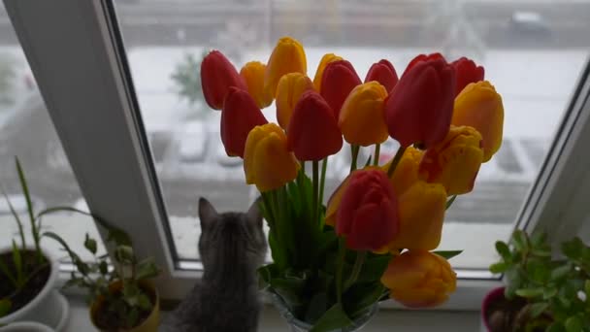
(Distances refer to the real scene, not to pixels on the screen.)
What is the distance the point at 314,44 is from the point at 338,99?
0.31 m

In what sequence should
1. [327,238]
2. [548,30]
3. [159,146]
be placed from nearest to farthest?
[327,238]
[548,30]
[159,146]

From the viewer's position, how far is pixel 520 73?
70 centimetres

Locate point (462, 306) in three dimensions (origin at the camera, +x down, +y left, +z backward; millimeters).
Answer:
(236, -281, -854)

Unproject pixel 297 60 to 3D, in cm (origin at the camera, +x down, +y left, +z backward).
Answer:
(-8, 0, -40)

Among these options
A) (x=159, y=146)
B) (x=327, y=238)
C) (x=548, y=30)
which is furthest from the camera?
(x=159, y=146)

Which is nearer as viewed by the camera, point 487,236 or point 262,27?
point 262,27

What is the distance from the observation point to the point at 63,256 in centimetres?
89

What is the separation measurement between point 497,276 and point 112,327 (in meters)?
0.62

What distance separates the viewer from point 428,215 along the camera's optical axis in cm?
33

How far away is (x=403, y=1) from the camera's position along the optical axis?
0.63 metres

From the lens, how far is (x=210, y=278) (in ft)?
2.31

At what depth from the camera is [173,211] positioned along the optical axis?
846mm

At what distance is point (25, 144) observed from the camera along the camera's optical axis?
798 millimetres

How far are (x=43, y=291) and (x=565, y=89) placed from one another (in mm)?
794

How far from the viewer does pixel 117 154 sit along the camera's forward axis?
658 mm

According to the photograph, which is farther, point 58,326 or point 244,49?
point 58,326

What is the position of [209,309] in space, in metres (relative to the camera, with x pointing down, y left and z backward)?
(0.20, 0.12, -0.70)

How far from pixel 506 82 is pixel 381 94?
0.44 meters

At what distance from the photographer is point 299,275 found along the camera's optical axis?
0.45m

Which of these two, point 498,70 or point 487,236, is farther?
point 487,236

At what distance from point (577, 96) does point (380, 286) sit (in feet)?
1.29

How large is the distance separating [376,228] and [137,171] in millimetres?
446
